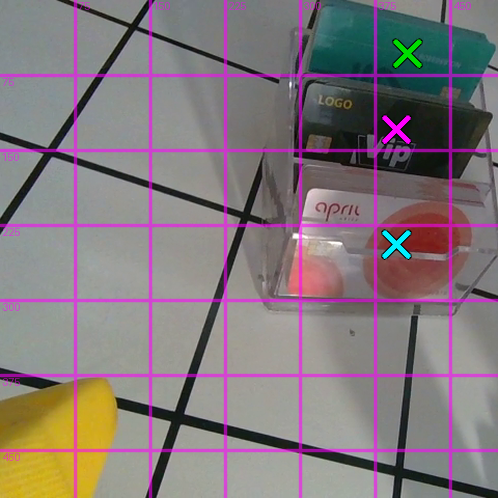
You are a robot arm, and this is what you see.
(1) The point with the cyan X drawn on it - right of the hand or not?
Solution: yes
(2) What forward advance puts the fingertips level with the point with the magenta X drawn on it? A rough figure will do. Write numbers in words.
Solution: thirteen centimetres
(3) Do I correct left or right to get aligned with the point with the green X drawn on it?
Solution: right
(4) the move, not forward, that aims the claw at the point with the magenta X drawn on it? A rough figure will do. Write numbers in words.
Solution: four centimetres right and four centimetres up
